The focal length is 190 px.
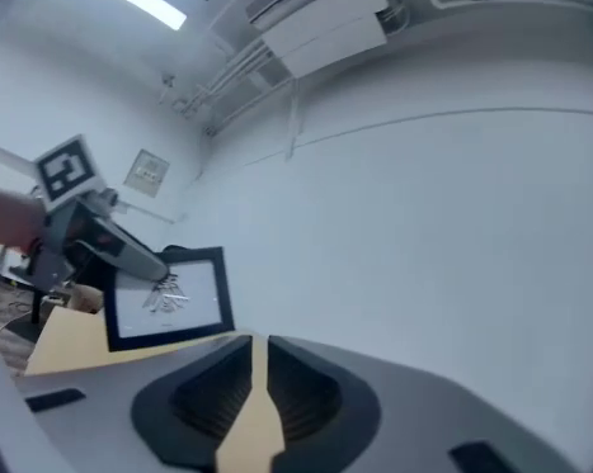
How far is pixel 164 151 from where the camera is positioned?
2.00 m

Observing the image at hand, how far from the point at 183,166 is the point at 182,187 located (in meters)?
0.29

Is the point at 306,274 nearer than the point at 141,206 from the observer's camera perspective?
Yes

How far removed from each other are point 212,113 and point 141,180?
1.29 meters

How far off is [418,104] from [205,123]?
2604mm

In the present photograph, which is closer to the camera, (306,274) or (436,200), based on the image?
(436,200)

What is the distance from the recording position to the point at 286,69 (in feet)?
5.39

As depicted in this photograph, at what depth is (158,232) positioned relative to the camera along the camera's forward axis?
2.05 meters

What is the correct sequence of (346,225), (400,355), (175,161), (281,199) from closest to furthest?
(400,355)
(346,225)
(281,199)
(175,161)

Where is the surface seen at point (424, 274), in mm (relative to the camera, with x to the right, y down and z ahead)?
(486, 138, 673)

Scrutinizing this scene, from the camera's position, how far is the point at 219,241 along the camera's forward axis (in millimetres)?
1497

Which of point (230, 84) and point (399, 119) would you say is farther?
point (230, 84)

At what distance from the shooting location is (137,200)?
5.902 ft

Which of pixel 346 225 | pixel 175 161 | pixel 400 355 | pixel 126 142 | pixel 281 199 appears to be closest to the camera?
pixel 400 355

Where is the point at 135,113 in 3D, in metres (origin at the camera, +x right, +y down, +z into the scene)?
(-1.904, -1.568, 1.613)

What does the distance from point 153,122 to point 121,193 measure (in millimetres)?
1018

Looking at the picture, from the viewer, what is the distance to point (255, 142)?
5.604 feet

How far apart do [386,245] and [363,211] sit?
0.20 m

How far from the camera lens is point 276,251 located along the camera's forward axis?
1.11m

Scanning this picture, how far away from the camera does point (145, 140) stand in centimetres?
177.8

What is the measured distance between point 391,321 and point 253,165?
149.6 cm

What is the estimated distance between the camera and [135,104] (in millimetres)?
1588

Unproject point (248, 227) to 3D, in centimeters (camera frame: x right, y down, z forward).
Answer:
(-34.2, -6.5, 133.5)
